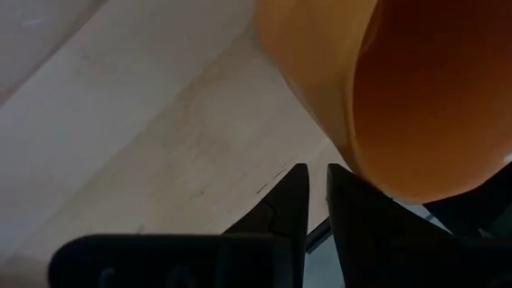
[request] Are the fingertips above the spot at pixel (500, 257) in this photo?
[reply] yes
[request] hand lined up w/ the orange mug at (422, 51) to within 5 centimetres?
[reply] no
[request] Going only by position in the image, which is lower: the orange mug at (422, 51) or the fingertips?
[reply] the fingertips
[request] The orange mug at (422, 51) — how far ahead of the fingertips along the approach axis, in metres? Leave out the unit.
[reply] 0.06
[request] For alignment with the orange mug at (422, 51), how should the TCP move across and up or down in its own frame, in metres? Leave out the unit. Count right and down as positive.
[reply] [0.06, -0.04]
